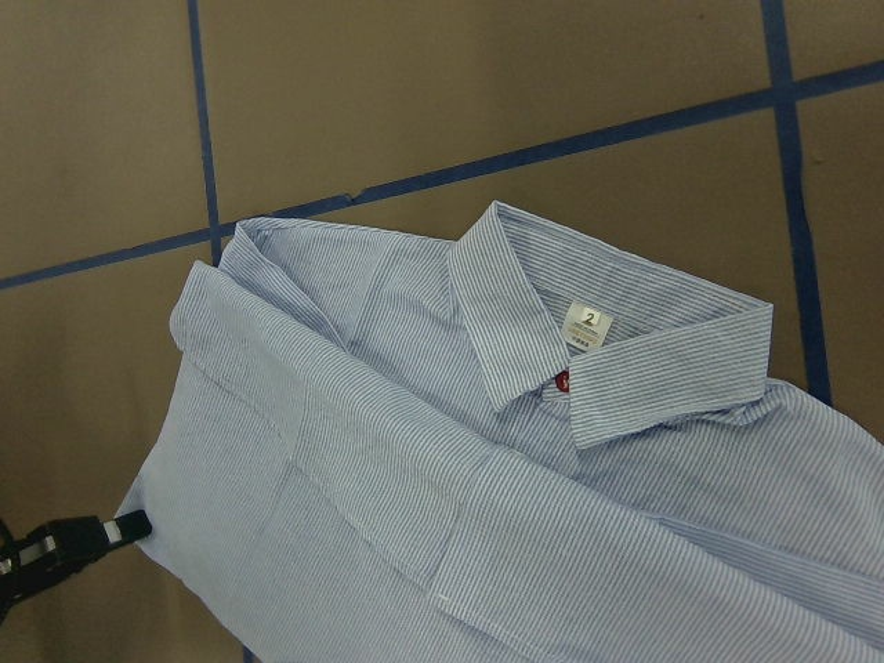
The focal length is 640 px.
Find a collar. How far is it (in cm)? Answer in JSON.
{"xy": [685, 352], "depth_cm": 33.8}
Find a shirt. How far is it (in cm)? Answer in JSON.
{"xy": [373, 482], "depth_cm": 41.4}
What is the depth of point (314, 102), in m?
0.45
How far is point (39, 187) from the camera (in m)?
0.59
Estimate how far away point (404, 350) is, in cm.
41.6
